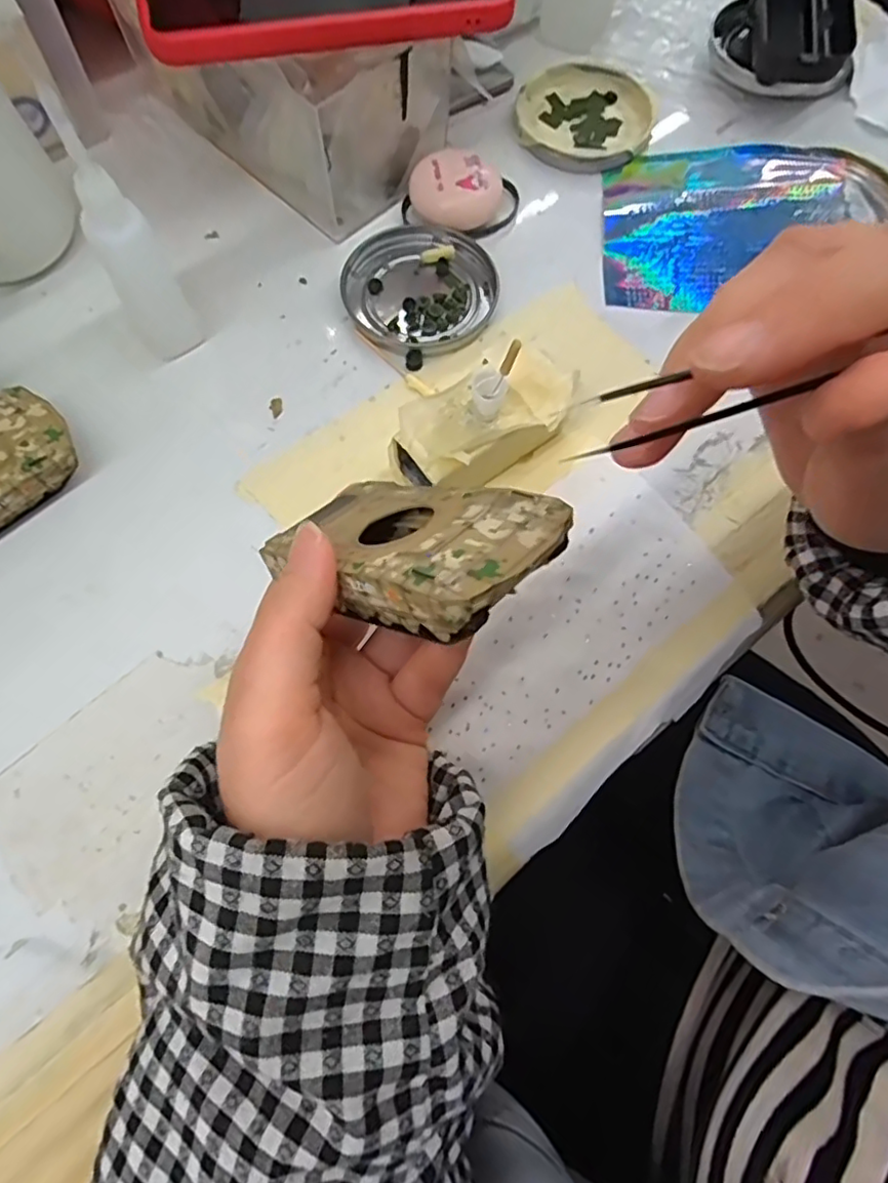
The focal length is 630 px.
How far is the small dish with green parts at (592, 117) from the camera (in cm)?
37.4
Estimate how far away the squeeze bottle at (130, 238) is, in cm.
27.2
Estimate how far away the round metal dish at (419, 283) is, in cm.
32.9
